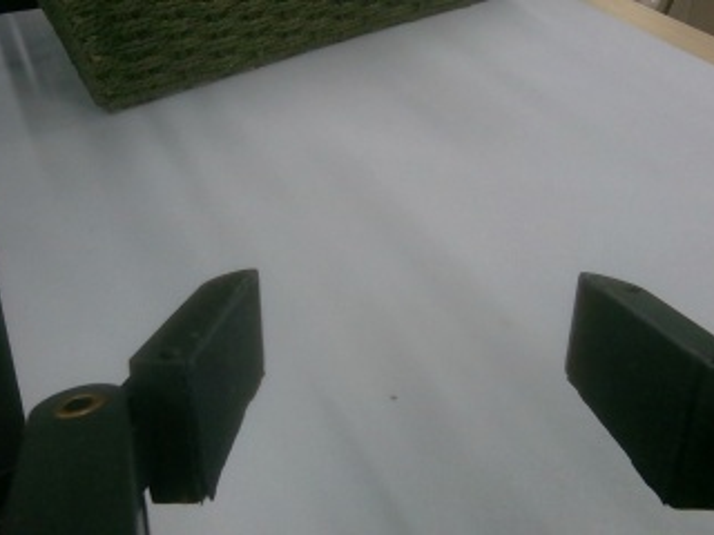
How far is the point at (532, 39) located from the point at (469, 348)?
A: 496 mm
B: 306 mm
B
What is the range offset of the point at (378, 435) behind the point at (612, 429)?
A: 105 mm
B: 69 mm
A
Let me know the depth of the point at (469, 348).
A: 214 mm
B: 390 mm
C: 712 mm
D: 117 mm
A
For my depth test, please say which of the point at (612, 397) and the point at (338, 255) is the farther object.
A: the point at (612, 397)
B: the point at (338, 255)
B
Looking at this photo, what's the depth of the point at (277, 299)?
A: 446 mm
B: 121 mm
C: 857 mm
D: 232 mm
D
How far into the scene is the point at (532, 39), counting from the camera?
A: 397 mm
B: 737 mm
A
